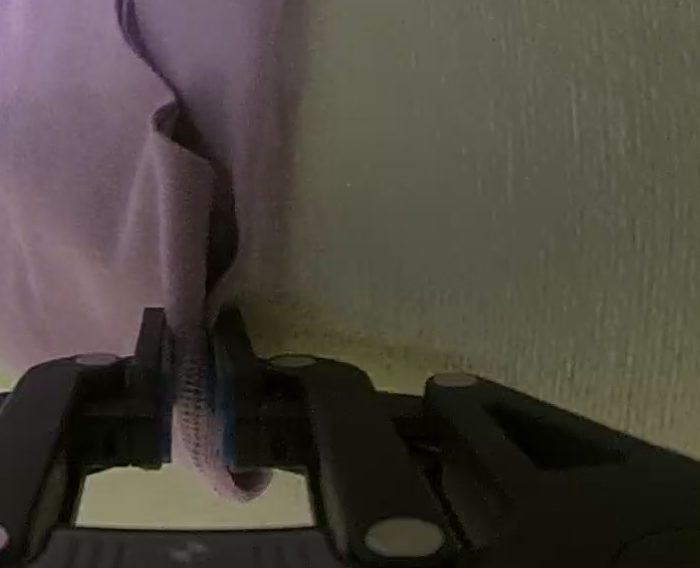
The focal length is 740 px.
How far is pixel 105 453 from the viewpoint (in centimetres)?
9.9

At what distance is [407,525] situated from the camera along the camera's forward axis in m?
0.071

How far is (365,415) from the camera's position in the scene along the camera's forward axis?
9.4 cm

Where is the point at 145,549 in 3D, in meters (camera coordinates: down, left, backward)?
(0.025, 0.018, -0.064)

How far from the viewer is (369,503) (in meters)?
0.074

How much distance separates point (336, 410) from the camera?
0.313ft

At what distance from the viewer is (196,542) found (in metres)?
0.067

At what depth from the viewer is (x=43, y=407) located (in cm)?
8.7

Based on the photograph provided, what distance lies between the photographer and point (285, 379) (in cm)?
10.9

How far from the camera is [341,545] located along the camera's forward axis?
0.069 metres
